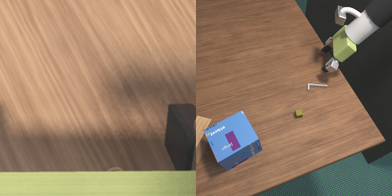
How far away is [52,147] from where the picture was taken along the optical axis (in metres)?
0.165

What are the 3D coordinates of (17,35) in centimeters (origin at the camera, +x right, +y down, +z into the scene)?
(-4.6, -3.5, 17.9)

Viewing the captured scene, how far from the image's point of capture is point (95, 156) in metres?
0.162

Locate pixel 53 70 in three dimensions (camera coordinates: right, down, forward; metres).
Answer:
(-0.024, -0.015, 0.173)

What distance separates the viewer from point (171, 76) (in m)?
0.165

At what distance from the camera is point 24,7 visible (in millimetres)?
182

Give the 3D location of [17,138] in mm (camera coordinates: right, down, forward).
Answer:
(-43, 21, 168)

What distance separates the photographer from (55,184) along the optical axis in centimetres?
6.8

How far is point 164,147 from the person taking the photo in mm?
159

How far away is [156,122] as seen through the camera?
16.2 cm

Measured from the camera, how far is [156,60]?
168mm

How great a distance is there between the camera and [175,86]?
16.4 cm
